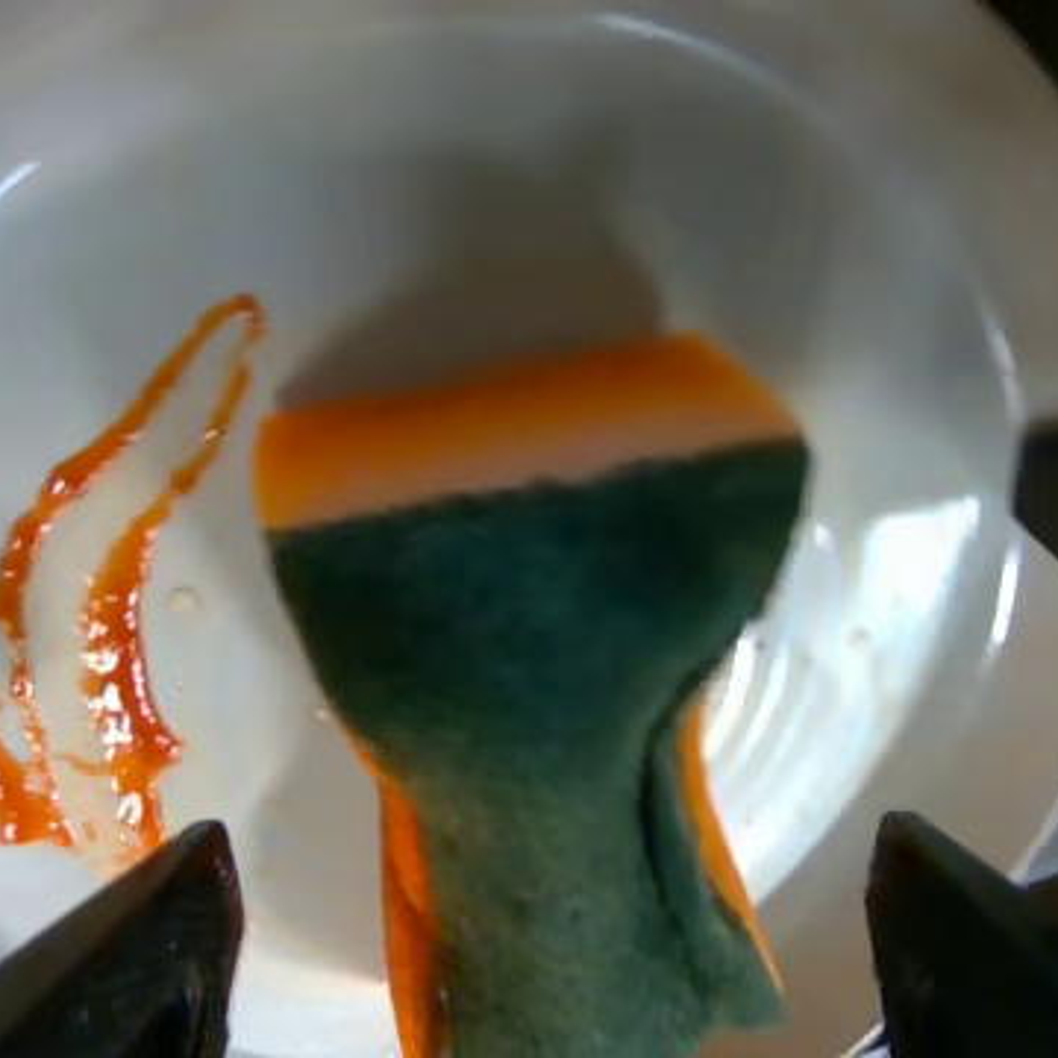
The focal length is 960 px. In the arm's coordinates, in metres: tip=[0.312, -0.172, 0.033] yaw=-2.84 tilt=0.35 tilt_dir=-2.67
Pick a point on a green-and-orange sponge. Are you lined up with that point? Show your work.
Green-and-orange sponge: at (545, 662)
Going straight down, the gripper lands at: (529, 822)
Offset right in the image: about 0.002 m
Offset up in the image: about 0.019 m
Image right, in the arm's axes = (cos(yaw), sin(yaw)) = (cos(-2.84), sin(-2.84)) = (-0.955, -0.297)
Image up, in the arm's axes = (-sin(yaw), cos(yaw)) = (0.297, -0.955)
Move = offset right * image right + offset up * image up = 0.002 * (-0.955, -0.297) + 0.019 * (0.297, -0.955) = (0.004, -0.019) m
New position = tip + move = (0.312, -0.172) + (0.004, -0.019) = (0.316, -0.191) m
Distance to move = sqrt(0.004^2 + (-0.019)^2) = 0.019 m
Lined up (within 0.02 m)? 0.019 < 0.02, so yes
